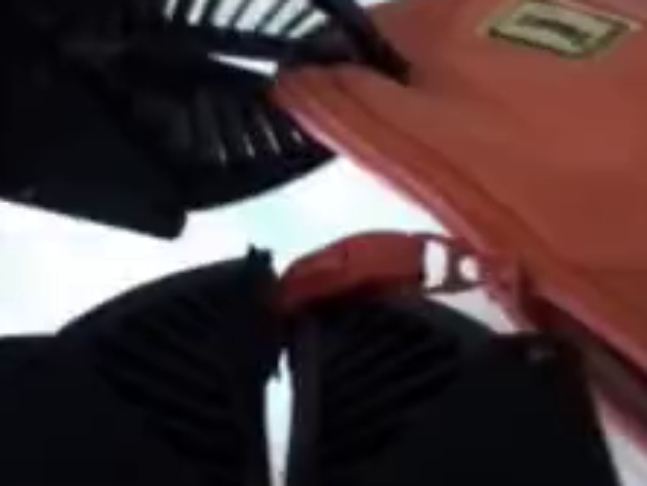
The nearer to the camera, of the spot at <352, 51> and the spot at <554, 162>, is the spot at <554, 162>.
In this image, the depth of the spot at <548, 27> is roughly 265 millimetres.
Weighing the spot at <458, 36> against the spot at <180, 253> for camera distance, the nearer is the spot at <458, 36>.
The vector from the spot at <226, 48> to the spot at <180, 253> has a length of 223 millimetres.
